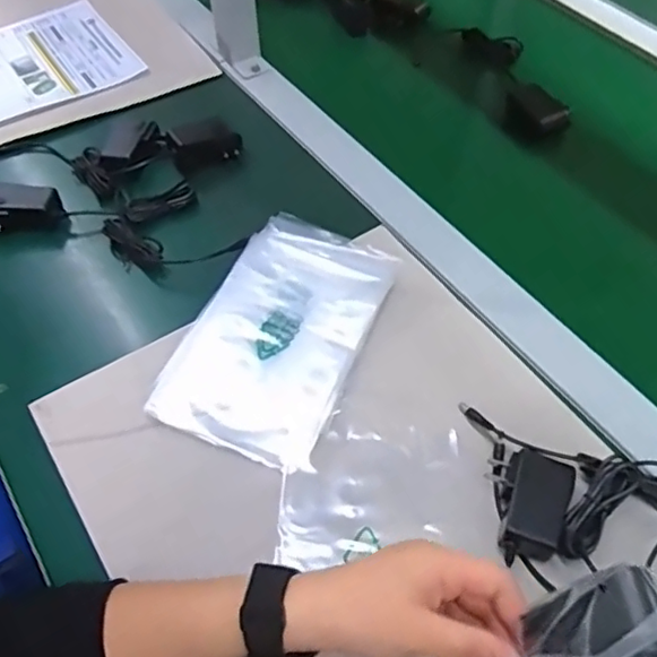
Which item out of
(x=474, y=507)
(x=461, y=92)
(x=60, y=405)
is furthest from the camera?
(x=461, y=92)

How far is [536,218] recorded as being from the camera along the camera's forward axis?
1.252 metres

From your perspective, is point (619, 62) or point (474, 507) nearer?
point (474, 507)

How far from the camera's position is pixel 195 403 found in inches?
21.13

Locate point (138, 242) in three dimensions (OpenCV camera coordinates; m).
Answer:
(-0.177, -0.080, 0.634)

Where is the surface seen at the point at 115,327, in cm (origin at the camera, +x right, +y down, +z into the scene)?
(-18.7, -0.1, 60.0)

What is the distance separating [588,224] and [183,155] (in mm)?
801

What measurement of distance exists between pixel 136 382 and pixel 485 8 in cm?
83.1

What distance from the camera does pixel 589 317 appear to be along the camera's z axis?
4.120ft

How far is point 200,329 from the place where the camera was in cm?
58.1

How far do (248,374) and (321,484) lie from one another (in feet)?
0.361

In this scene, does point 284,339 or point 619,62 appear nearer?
point 284,339

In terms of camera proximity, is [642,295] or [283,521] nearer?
[283,521]

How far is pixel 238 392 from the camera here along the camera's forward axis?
54.4 centimetres

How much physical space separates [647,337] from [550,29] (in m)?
0.542

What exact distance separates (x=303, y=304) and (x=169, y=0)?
85.3cm

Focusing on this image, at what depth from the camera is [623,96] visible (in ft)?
3.419

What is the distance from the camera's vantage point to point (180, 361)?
1.844 ft

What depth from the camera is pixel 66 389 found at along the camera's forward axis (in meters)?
0.561

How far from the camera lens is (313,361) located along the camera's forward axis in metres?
0.565

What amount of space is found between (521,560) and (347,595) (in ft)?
0.505

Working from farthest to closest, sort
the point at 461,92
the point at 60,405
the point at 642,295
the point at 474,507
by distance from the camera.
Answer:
the point at 642,295 > the point at 461,92 > the point at 60,405 > the point at 474,507

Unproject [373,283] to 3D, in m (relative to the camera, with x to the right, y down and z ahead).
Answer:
(0.041, -0.041, 0.614)
